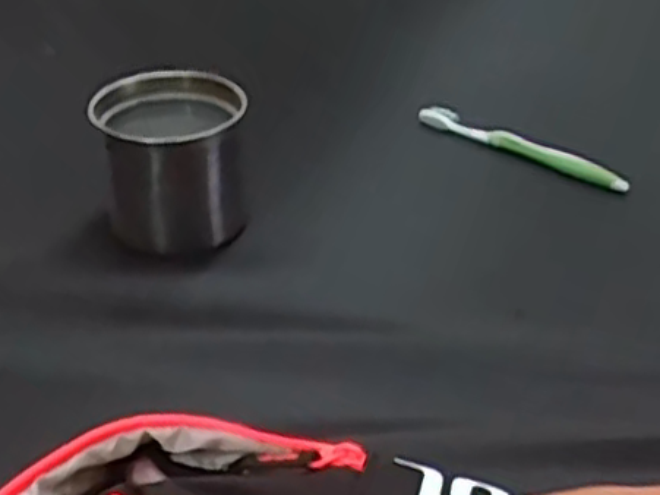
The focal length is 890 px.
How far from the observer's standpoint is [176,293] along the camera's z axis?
0.569 m

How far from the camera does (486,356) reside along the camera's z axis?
531 mm

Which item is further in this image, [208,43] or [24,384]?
[208,43]

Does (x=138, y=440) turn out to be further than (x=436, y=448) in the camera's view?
No

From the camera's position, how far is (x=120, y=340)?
523mm

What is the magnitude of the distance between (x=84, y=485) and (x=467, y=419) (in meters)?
0.201

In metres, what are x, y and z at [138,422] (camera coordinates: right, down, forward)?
(-0.086, 0.079, 0.400)

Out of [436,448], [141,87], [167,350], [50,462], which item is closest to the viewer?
[50,462]

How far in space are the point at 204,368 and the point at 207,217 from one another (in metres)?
0.138

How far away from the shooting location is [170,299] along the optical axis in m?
0.564

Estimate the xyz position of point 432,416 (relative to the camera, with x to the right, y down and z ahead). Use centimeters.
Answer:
(5.5, 9.1, 48.2)

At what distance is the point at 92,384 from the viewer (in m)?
0.498

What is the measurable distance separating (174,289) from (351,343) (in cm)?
12.8

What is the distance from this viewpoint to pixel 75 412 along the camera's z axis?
1.589 ft

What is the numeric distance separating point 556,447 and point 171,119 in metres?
0.344

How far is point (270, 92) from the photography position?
1.360 m

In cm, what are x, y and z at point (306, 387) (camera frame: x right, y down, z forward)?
(-1.3, 7.6, 48.9)

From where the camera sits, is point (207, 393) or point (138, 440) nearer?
point (138, 440)

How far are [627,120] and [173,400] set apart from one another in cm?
70.5

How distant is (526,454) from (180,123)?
0.328 m

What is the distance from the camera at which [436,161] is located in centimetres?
82.5

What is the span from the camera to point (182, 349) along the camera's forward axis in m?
0.517

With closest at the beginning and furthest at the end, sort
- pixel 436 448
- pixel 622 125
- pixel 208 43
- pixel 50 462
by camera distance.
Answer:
pixel 50 462, pixel 436 448, pixel 622 125, pixel 208 43
